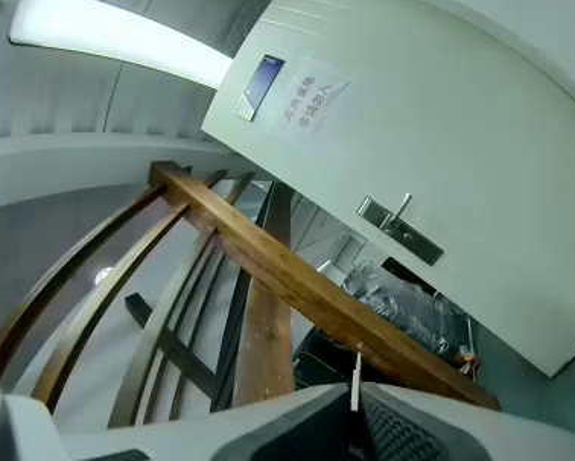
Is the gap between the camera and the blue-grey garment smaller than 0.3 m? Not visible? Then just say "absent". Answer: absent
Give a pixel on the lock plate, and its distance along the optical axis in m. Not visible? Then just say "absent". Answer: (x=400, y=225), 0.747 m
Checking: how far is pixel (x=225, y=235) from my camera right now? (Unit: m) Digits only. Answer: 1.160
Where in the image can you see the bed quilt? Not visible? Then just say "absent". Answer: absent
